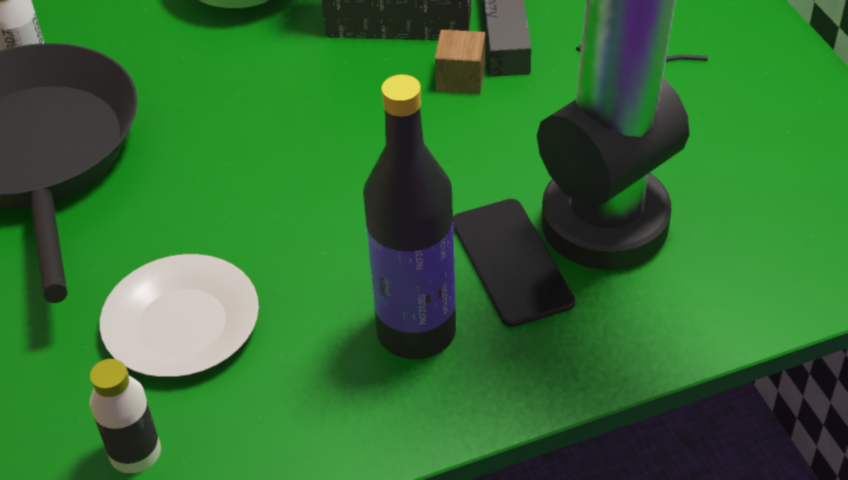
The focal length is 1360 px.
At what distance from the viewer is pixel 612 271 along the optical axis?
1.34 m

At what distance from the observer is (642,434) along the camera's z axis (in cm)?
196.5

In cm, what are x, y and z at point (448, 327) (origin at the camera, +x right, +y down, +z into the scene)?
(2.3, 8.1, 126.2)

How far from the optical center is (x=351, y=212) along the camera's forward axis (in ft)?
4.61

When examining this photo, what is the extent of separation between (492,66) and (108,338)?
1.745 ft

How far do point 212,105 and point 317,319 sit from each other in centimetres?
34.0

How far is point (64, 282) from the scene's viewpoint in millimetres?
1263

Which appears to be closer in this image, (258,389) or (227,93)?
(258,389)

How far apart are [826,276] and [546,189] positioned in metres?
0.28

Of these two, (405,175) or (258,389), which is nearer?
(405,175)

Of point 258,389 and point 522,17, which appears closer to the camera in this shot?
point 258,389

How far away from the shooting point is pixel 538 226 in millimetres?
1381

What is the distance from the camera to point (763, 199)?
1.40 metres

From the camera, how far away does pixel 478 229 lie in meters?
1.37

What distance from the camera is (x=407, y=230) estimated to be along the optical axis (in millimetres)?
1143

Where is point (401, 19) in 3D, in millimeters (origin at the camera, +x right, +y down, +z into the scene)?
(-26, -253, 1568)

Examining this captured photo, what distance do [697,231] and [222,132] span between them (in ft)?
1.71

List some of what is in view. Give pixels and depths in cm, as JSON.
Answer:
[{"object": "plate", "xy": [179, 315], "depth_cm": 131.3}, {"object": "bottle", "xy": [410, 233], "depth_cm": 114.5}]
